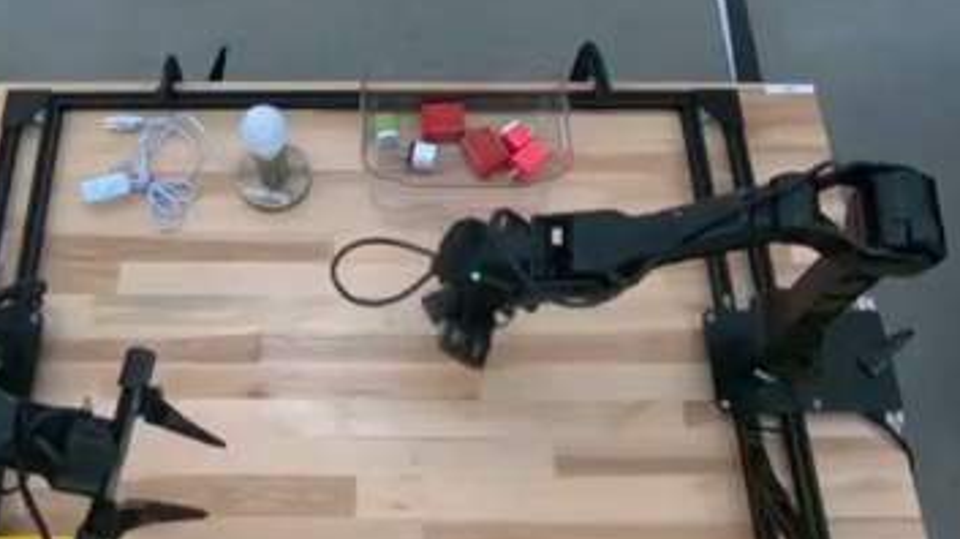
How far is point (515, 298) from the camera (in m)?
0.894
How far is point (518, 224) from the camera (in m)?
0.976
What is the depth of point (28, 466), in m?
0.684
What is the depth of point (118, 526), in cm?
67.8
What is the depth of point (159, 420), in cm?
70.1
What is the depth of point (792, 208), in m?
0.677
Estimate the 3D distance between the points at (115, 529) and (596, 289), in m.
0.461
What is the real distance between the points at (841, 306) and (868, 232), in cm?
15.0
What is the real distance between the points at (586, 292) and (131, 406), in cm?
41.5
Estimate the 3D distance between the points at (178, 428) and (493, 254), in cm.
32.7
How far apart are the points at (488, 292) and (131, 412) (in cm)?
39.6
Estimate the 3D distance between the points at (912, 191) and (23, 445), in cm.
72.1
